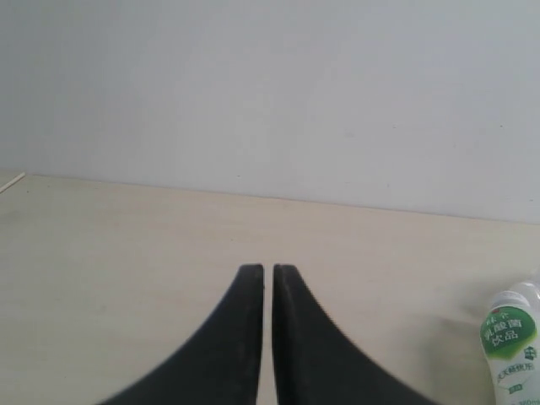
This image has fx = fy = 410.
the white bottle at pixel (514, 342) side relative to gripper (left/right):
Right
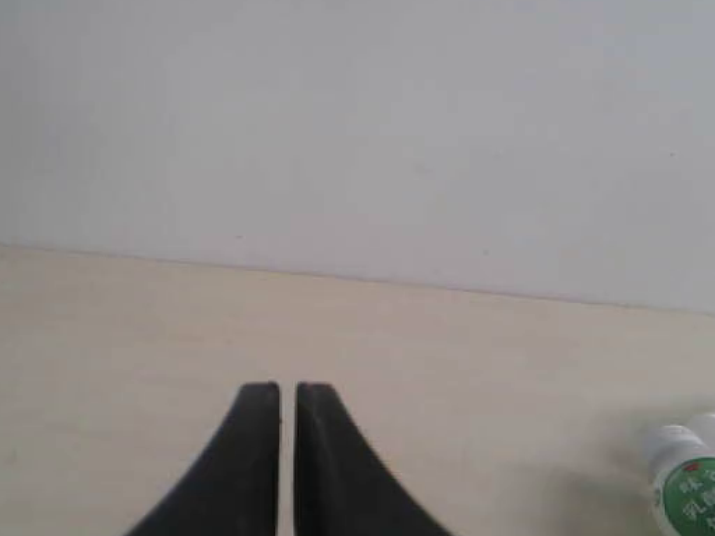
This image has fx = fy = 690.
the white bottle at pixel (700, 504) side relative to gripper (left/right):
Right
